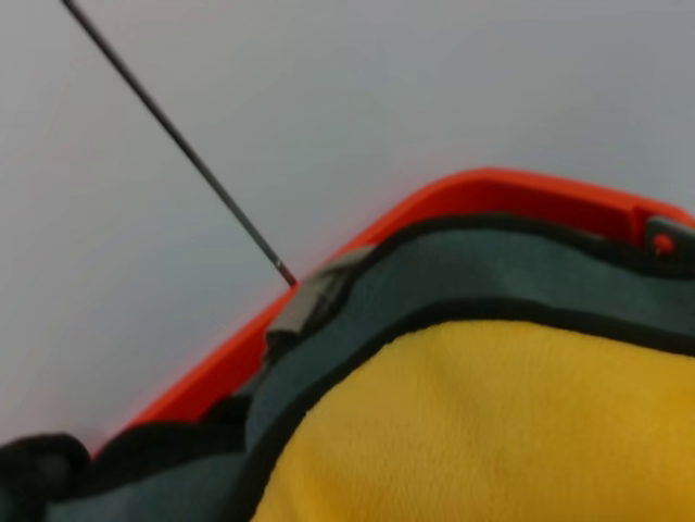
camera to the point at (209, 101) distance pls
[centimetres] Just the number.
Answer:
29.3
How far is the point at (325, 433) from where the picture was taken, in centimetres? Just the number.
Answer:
21.8
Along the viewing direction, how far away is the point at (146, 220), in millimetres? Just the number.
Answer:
301
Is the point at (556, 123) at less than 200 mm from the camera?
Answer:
nope
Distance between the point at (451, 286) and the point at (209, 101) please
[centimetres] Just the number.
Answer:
13.6
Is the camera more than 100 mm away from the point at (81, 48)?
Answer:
yep
